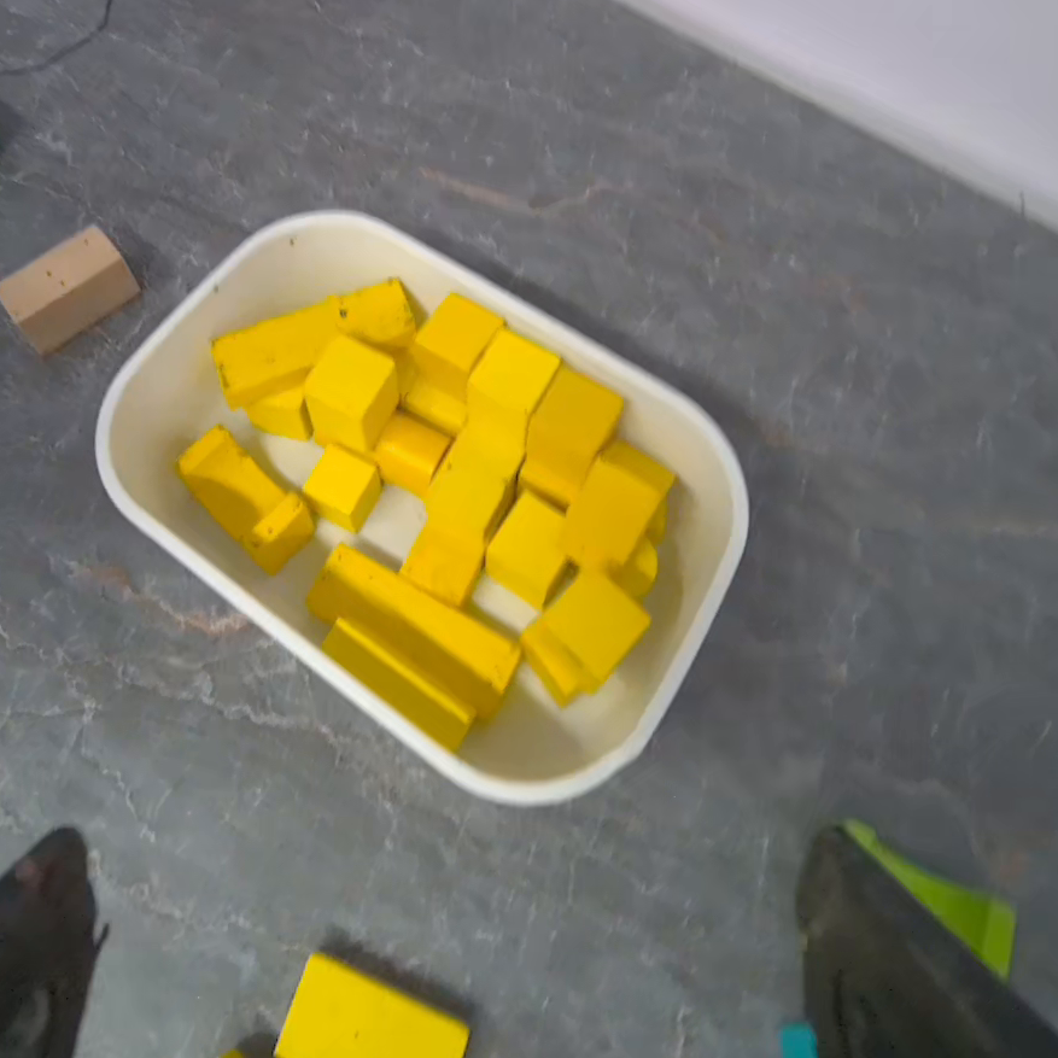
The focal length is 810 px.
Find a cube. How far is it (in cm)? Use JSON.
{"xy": [354, 376], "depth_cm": 34.1}
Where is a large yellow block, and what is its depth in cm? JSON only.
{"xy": [467, 659], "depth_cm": 32.9}
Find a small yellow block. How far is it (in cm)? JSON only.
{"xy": [378, 1046], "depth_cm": 27.5}
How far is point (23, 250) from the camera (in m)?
0.46
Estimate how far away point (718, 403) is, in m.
0.40
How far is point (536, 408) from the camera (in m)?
0.33
